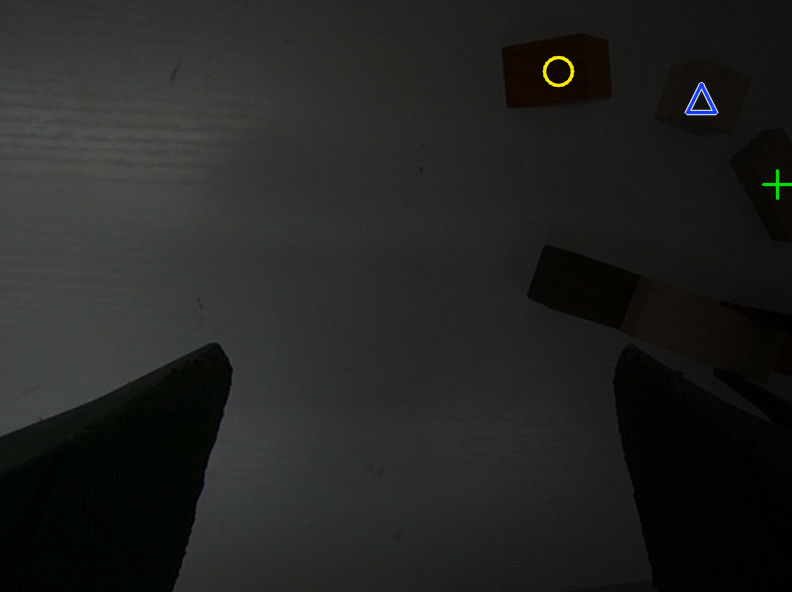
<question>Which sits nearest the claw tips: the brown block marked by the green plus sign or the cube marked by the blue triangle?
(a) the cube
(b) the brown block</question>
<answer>(a) the cube</answer>
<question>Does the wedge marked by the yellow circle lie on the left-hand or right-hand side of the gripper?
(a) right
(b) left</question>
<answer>(a) right</answer>
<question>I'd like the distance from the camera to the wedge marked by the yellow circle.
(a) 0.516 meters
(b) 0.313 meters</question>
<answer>(b) 0.313 meters</answer>
